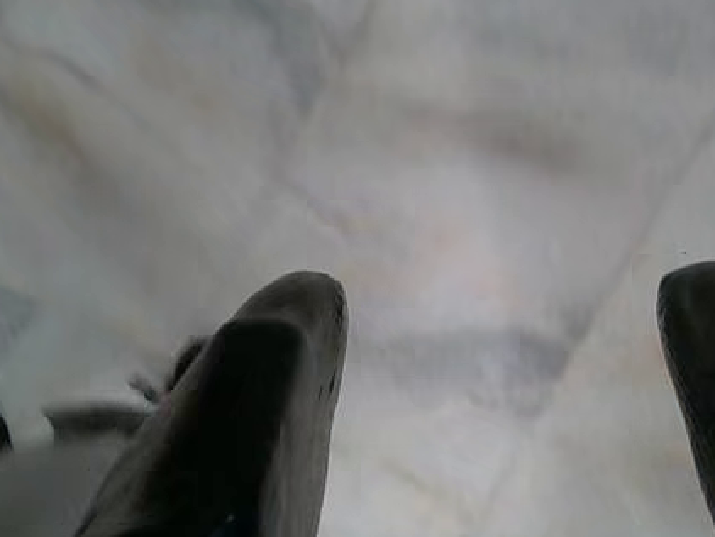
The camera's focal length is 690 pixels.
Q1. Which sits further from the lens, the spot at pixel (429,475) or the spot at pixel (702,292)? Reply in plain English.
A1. The spot at pixel (429,475), it's more distant.

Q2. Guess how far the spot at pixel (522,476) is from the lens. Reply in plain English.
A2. I'd estimate 25 inches.

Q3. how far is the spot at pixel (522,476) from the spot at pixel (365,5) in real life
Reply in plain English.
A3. That's roughly 18 inches.

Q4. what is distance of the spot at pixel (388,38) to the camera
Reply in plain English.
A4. 24 inches.

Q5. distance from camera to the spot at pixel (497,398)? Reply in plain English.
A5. The depth is 25 inches.

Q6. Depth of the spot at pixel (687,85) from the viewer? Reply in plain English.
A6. The depth is 24 inches.

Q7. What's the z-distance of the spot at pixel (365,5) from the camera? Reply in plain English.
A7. Looks like 24 inches.

